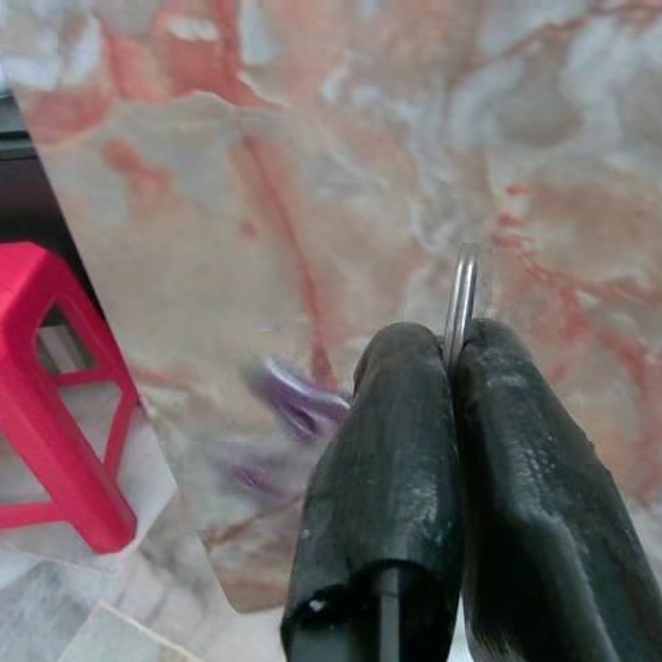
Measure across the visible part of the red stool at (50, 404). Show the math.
Physical size ≈ 43.2 cm
Opposite edges: (50, 254), (50, 520)
Size in pixels = 520 - 254 = 266 px
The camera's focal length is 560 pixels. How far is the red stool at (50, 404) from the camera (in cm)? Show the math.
Distance = focal length * physical size / size in pixels = 560 * 43.2 / 266 = 90.9 cm
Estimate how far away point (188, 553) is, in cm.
96.1
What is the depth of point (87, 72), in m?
0.307
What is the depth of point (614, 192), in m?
0.437
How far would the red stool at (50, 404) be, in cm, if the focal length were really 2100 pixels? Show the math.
Distance = focal length * physical size / size in pixels = 2100 * 43.2 / 266 = 341.1 cm
